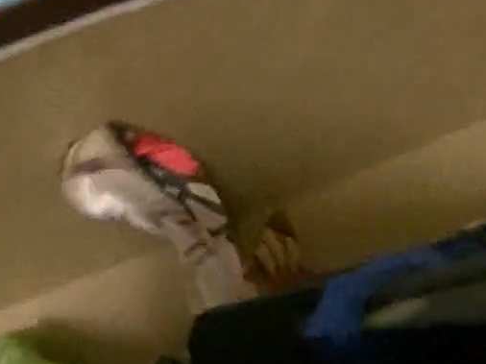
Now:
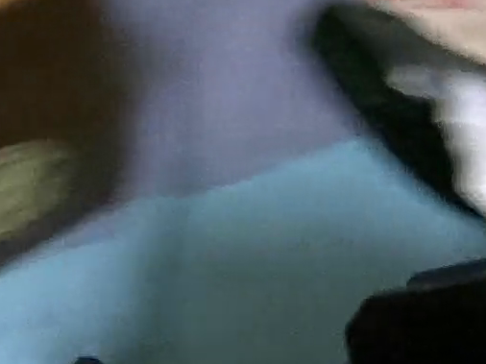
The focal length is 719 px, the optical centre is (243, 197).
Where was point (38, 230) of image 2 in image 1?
out of view
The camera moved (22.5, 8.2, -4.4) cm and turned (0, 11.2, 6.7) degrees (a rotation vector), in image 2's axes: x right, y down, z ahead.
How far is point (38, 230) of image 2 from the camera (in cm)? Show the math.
In image 1: out of view, so can't triangulate
Depth by eye ~ 24.6 cm
